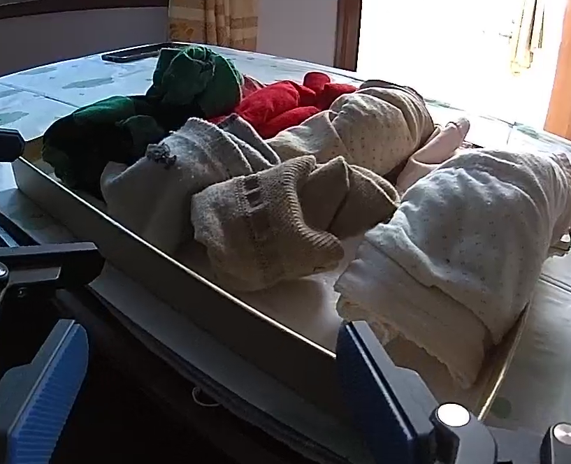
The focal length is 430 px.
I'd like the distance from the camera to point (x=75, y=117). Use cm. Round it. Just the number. 25
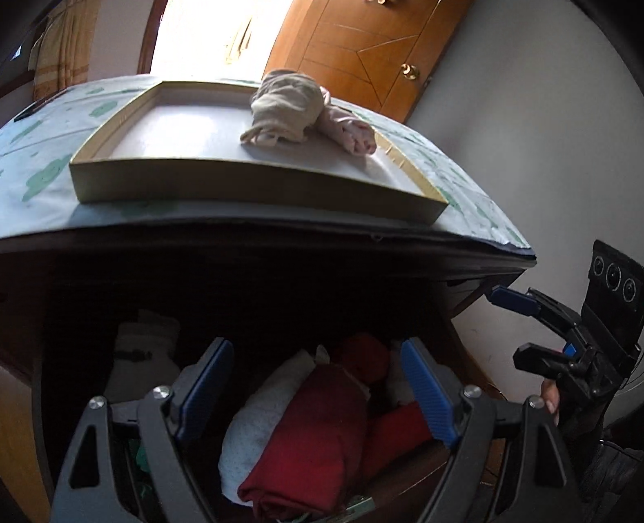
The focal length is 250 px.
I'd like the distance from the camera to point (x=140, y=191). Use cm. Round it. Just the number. 11
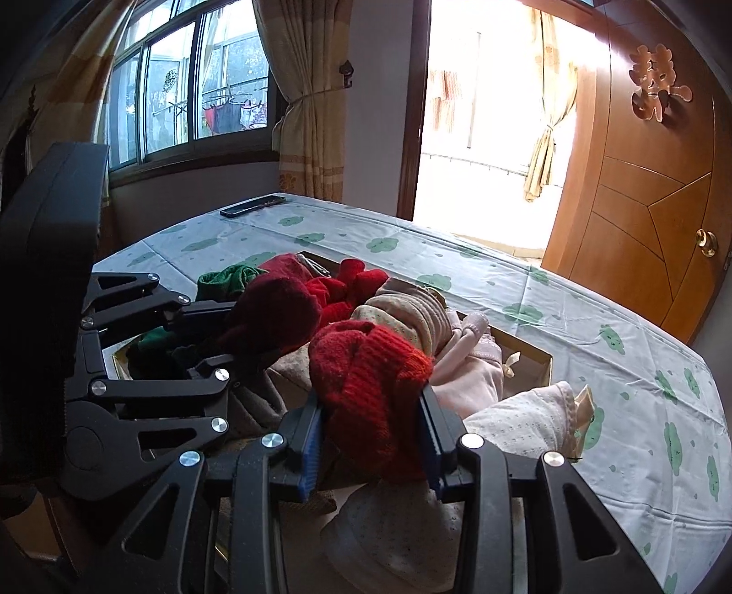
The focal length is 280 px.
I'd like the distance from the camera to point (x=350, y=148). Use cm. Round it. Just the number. 109
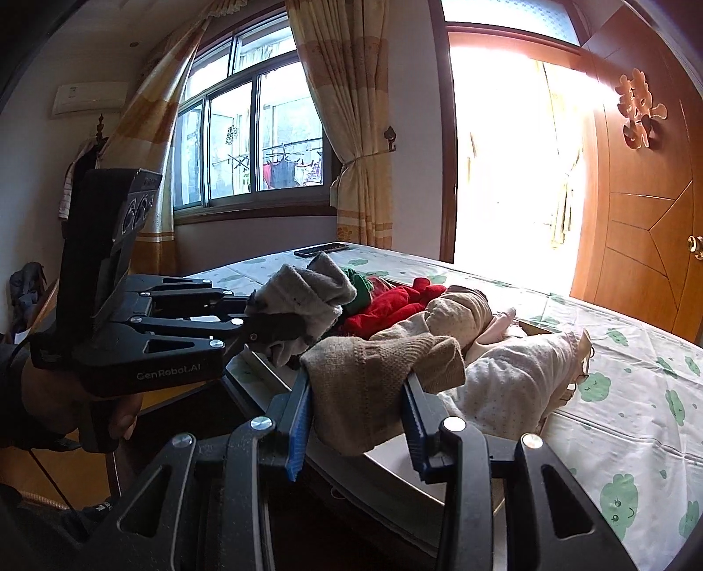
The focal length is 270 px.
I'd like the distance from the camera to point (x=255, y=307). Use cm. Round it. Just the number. 17
